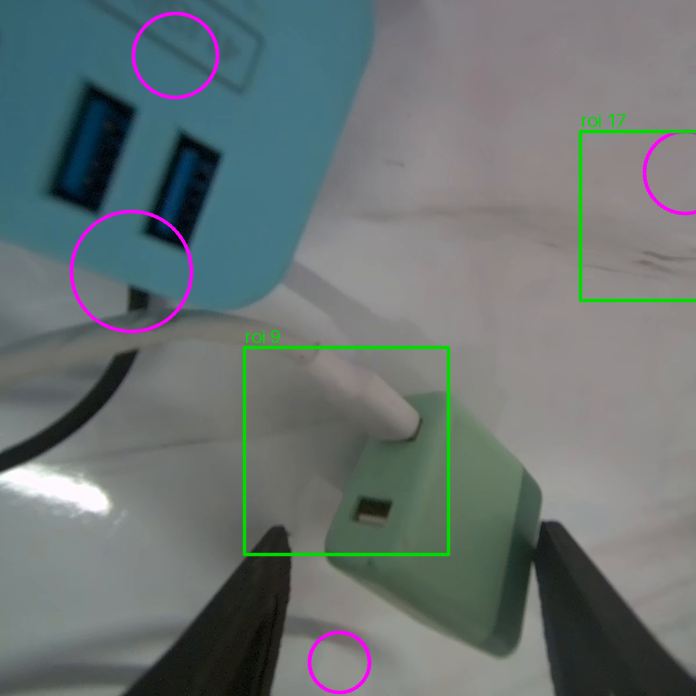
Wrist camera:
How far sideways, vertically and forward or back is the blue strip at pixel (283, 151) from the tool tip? 1.7 cm to the left / 8.5 cm up / 0.4 cm back
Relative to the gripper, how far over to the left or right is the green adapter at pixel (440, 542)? 0.6 cm to the right
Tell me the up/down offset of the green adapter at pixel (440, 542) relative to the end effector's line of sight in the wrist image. 1.9 cm up
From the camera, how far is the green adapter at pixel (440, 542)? about 7.8 cm
